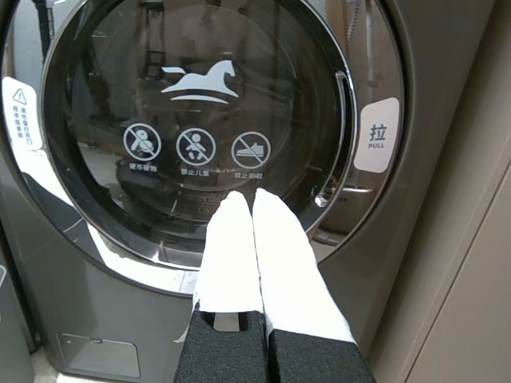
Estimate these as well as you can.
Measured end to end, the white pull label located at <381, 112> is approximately 95 mm.
